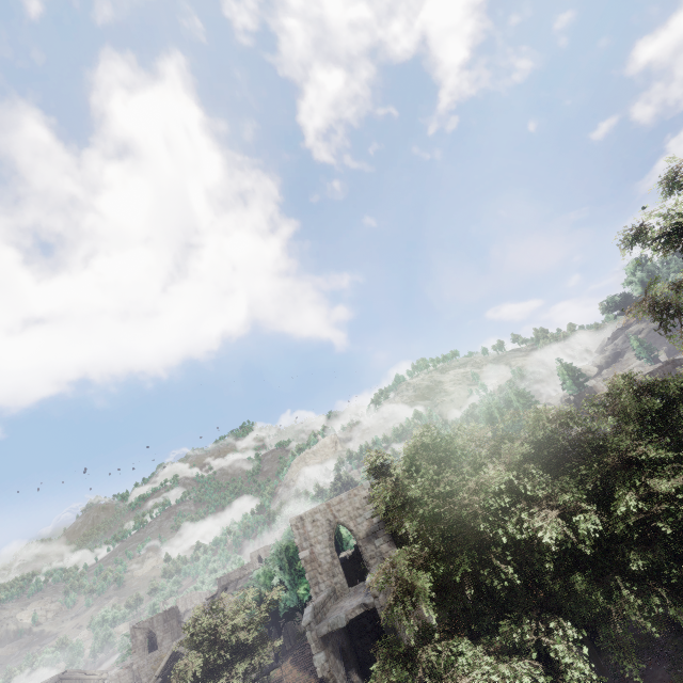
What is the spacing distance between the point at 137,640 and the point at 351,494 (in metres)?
52.9

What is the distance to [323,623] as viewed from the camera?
52.6ft

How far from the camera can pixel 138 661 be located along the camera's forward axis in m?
49.2

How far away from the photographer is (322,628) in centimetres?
1595

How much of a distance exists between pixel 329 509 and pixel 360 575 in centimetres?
737

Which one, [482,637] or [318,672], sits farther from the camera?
[318,672]

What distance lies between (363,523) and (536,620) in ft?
50.1

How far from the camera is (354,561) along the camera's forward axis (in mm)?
26438

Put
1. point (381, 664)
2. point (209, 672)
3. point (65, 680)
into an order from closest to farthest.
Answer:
point (381, 664) < point (209, 672) < point (65, 680)

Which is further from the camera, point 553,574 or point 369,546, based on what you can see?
point 369,546

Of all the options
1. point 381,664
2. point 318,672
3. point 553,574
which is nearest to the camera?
point 553,574

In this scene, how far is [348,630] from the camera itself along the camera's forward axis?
2011cm

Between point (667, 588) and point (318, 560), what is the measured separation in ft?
62.7

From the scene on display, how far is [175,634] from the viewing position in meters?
50.9

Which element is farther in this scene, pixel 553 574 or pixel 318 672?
pixel 318 672

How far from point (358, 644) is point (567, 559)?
17502 mm

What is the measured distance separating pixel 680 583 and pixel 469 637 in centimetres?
529

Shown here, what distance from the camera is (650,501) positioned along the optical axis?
7.73 m

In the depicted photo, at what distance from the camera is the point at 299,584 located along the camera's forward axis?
31234mm

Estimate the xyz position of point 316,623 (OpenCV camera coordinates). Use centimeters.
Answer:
(-120, 1348, 1631)

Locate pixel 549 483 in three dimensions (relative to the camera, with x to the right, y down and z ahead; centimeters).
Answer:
(533, 366, 877)

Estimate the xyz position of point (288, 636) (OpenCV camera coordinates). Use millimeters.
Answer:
(-6424, 35886, 41531)

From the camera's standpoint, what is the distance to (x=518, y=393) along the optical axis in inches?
2317
